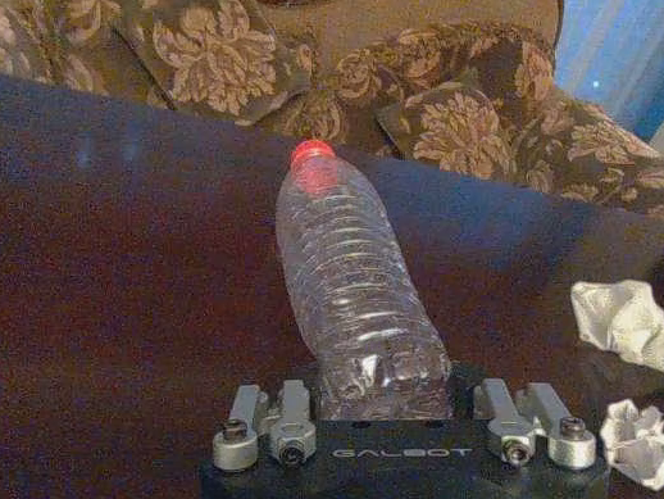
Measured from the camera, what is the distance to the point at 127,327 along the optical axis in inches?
9.35

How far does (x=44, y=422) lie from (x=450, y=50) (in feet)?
4.904

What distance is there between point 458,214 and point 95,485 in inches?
13.51

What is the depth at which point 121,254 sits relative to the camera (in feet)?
0.905

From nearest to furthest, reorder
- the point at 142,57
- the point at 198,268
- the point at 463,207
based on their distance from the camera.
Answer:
1. the point at 198,268
2. the point at 463,207
3. the point at 142,57

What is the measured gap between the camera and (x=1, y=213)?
0.276 metres

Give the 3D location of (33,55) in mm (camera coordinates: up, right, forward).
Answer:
(439, -674, 1185)

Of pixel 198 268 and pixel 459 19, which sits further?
pixel 459 19

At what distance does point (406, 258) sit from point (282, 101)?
1.091 m

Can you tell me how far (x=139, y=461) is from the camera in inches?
7.39

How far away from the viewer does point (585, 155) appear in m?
1.369

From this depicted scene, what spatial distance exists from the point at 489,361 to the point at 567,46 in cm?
262.4

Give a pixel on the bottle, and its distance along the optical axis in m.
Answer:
(353, 293), 0.206 m

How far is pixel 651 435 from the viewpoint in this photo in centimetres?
24.0

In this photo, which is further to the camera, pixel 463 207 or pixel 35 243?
pixel 463 207

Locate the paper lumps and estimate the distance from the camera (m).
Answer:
(624, 322), 0.330 m

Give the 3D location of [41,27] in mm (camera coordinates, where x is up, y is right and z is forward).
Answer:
(519, -677, 1223)

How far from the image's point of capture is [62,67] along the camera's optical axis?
4.141 feet

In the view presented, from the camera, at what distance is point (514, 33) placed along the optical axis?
1.475 metres
